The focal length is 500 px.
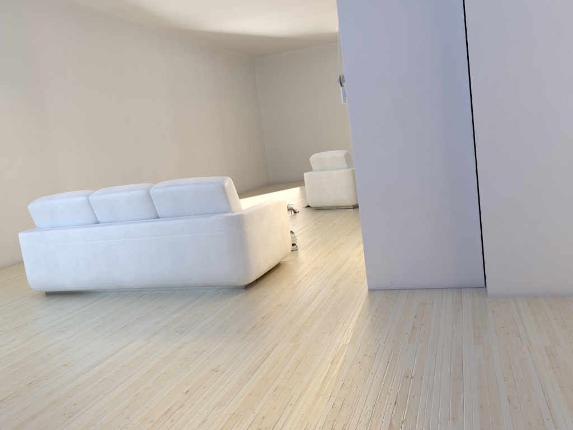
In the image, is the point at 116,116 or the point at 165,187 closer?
the point at 165,187

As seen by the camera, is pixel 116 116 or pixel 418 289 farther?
pixel 116 116

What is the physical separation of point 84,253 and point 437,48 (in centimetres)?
300

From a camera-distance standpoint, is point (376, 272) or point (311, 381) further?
point (376, 272)

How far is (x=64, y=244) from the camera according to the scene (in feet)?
13.2

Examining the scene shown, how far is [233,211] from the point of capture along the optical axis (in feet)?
12.0

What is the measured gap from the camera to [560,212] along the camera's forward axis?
2.64 meters

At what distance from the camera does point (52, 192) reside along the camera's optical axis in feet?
22.3

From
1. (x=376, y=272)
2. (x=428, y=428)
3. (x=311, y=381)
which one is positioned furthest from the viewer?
(x=376, y=272)

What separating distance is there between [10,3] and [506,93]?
20.9 feet

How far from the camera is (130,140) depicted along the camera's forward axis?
8.50 m

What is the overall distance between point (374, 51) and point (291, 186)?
9.82 meters

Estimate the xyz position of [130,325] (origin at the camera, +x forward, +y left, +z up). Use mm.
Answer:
(3166, 994, -705)

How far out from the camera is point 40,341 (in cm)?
308

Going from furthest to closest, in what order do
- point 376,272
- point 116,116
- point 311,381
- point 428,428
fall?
point 116,116 → point 376,272 → point 311,381 → point 428,428

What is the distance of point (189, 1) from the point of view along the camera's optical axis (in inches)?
326

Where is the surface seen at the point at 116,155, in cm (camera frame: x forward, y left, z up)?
(811, 279, 97)

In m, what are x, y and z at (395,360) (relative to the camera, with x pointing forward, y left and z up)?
(2.19, -0.48, -0.64)

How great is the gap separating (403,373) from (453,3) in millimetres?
2054

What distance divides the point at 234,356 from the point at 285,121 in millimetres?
12072

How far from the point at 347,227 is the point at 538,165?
315 centimetres

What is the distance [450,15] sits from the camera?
2.83 meters

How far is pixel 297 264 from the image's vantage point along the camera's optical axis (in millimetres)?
4220
